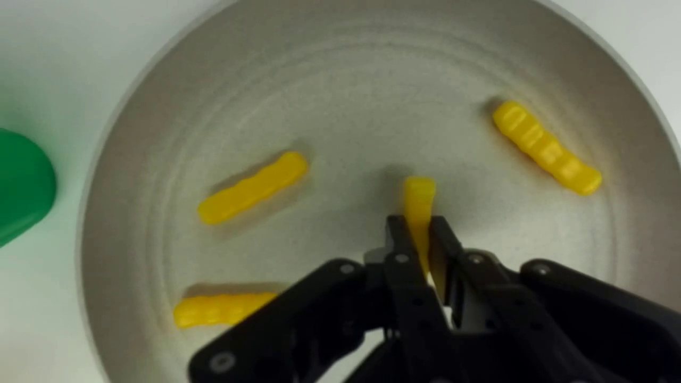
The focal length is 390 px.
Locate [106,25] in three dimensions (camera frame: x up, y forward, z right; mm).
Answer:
(79, 185, -112)

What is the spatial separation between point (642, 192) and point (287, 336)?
15.8 centimetres

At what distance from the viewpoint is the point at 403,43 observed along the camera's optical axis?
17.0cm

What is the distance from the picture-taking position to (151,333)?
0.624 ft

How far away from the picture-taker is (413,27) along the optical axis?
0.543 feet

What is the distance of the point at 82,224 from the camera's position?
0.527ft

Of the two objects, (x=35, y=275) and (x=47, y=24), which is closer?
(x=47, y=24)

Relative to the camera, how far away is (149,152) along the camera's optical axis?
6.76 inches

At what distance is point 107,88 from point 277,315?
0.511 ft

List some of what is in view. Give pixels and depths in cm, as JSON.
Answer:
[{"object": "round beige plate", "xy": [346, 117], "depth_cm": 18.0}]

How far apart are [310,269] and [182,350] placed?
0.254 ft

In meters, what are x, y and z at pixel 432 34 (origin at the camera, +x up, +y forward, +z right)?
(0.067, 0.166, 0.039)

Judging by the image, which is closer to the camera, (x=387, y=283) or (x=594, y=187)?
(x=387, y=283)

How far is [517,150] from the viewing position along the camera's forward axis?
18.0 cm

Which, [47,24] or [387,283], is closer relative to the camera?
[387,283]

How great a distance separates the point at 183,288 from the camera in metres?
0.195

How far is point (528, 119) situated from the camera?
0.169 m

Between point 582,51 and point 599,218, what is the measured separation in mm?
77
